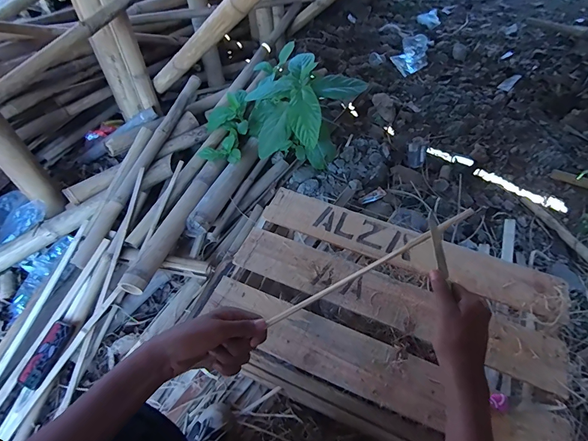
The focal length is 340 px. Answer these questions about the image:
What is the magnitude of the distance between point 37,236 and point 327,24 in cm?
205.3

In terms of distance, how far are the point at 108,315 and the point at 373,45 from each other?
1962mm

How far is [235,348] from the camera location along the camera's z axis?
1.327 feet

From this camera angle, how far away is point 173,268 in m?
1.035

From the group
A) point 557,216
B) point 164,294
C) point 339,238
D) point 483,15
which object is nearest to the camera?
point 339,238

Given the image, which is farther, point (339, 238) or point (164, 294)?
point (164, 294)

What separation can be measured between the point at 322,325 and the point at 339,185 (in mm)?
854

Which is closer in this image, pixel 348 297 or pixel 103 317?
pixel 348 297

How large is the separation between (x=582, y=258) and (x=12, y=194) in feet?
6.460

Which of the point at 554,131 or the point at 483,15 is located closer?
the point at 554,131

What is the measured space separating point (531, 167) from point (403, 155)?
0.491 m

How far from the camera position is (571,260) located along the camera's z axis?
108.2cm

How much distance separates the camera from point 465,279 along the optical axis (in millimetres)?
628

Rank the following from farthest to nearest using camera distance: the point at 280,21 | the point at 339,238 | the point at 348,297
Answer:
the point at 280,21 > the point at 339,238 > the point at 348,297

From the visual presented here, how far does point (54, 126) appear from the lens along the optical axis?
4.328 feet

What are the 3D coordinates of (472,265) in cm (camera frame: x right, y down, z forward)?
(33.5, 8.5, 62.6)

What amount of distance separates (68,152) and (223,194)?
2.734ft

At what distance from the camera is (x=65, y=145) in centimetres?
146.2

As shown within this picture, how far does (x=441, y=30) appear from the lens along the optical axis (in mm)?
2089

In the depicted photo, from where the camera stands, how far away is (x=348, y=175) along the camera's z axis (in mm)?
1396

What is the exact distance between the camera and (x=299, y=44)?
1935mm

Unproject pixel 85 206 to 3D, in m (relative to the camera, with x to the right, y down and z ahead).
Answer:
(-0.708, -0.048, 1.143)

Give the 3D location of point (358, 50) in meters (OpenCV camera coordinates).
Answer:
(0.376, -0.993, 1.955)
